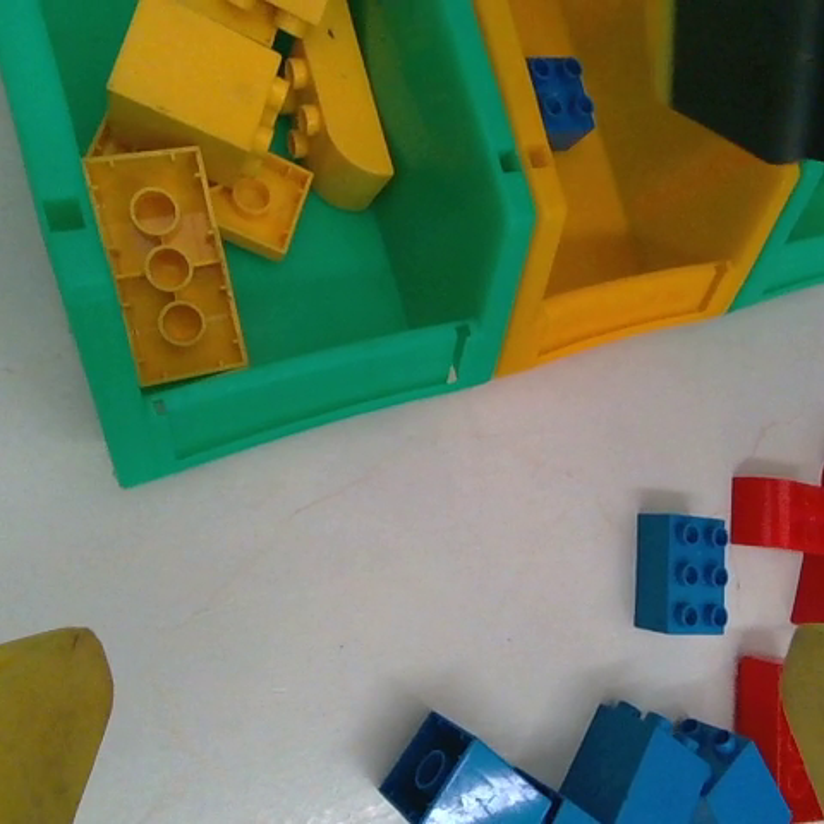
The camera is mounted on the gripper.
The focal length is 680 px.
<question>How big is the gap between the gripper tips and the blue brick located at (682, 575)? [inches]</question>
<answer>about 8.0 inches</answer>
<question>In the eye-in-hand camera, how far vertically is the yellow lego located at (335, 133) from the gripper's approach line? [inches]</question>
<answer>2.3 inches up</answer>
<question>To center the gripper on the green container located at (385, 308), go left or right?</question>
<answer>left</answer>
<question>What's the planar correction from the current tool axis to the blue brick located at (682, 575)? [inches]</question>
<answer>3.8 inches right; 4.1 inches down</answer>
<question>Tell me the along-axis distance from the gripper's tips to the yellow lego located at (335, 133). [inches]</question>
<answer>about 6.3 inches</answer>
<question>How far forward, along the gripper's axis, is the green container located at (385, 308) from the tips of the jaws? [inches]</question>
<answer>about 6.6 inches</answer>
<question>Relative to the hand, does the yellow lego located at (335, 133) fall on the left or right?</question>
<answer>left</answer>
